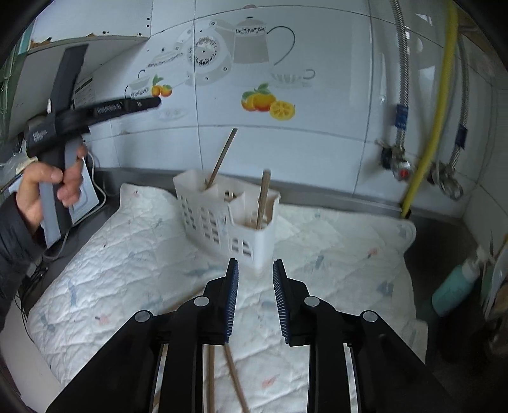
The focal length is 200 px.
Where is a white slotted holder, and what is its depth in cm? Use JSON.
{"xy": [219, 215], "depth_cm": 29.3}
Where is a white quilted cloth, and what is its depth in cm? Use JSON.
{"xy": [140, 263], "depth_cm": 35.0}
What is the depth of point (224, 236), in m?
0.316
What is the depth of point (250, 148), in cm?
37.1
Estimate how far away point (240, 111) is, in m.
0.330
